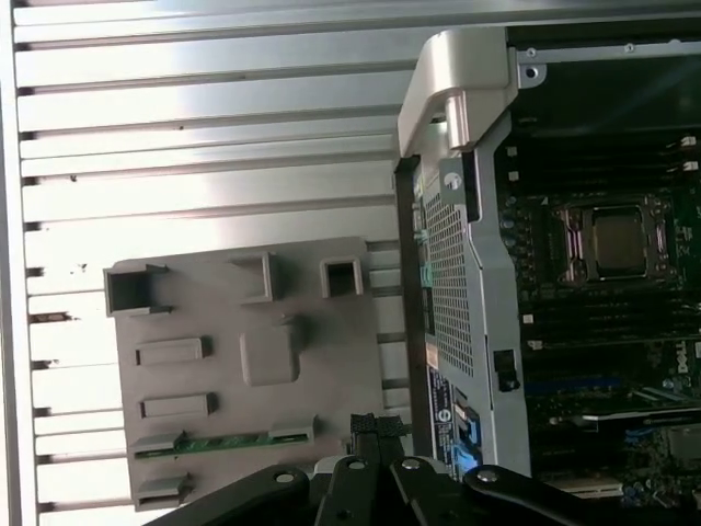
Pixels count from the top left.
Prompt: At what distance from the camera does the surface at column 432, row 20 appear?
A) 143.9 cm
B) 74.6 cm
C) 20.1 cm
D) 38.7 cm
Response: D

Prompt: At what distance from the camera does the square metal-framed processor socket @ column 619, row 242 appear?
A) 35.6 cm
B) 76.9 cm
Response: A

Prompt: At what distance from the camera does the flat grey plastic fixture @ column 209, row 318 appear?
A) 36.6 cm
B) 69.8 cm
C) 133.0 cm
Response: A

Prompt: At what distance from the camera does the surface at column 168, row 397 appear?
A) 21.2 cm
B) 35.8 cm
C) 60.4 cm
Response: B

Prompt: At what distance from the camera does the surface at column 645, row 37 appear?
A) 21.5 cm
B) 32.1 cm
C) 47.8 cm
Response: A

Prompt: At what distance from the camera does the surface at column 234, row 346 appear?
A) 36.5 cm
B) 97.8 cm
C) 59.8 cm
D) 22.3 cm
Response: A

